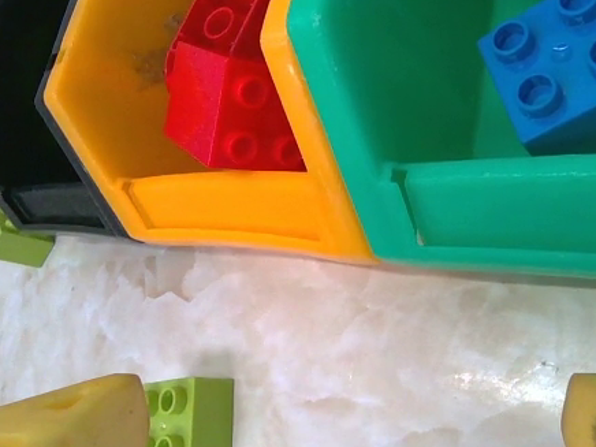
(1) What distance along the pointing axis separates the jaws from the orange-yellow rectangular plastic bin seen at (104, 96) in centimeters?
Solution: Around 12.8 cm.
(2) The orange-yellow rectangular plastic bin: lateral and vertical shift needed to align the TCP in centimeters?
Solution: 9.3 cm to the left and 2.0 cm up.
